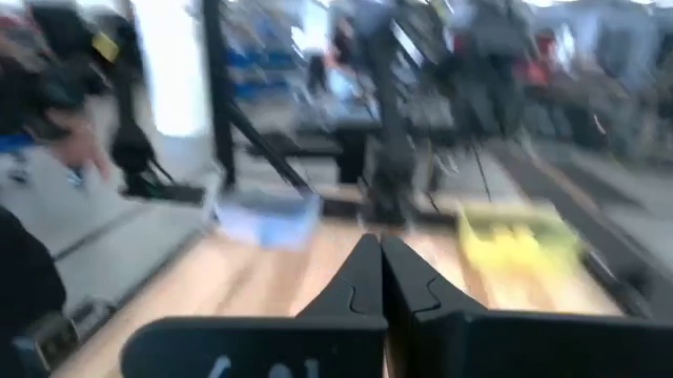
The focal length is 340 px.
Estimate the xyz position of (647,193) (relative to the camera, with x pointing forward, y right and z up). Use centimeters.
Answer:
(310.3, 278.6, -2.8)

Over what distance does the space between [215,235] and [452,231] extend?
495 millimetres

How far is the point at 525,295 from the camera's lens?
0.55 meters

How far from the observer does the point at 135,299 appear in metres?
0.51

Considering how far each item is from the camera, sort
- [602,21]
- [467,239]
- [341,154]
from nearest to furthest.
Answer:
[467,239], [341,154], [602,21]

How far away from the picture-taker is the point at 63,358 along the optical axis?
39.9 cm

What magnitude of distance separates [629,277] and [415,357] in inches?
26.94

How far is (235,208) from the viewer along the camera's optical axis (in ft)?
2.31

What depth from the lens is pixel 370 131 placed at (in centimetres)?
101.7

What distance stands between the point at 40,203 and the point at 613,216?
171.85 inches

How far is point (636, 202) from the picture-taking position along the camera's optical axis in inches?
115.14

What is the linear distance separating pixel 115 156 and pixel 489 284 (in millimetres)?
825

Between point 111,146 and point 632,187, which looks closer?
point 111,146

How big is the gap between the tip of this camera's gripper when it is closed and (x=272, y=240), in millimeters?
582

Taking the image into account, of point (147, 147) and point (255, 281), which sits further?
point (147, 147)

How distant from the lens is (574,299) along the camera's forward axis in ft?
1.76

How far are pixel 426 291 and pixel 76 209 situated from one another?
10.094ft

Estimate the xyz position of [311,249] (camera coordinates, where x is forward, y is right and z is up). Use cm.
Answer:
(65.9, -5.7, -11.2)

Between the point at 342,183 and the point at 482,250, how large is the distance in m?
0.58

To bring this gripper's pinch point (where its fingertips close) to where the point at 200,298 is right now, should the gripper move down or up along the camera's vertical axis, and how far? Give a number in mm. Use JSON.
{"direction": "down", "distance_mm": 147}

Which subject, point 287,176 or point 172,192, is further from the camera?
point 172,192

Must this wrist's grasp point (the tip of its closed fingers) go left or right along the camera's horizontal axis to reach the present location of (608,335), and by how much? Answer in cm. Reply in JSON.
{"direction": "right", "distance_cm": 1.8}

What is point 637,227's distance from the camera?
2.50m

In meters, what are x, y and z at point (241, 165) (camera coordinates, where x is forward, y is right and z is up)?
(0.783, -0.228, 0.058)

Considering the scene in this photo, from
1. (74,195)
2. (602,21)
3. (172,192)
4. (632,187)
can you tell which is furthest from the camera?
(602,21)

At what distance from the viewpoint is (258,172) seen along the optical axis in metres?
0.81

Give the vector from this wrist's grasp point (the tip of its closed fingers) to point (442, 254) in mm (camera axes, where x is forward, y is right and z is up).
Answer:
(540, 179, -103)
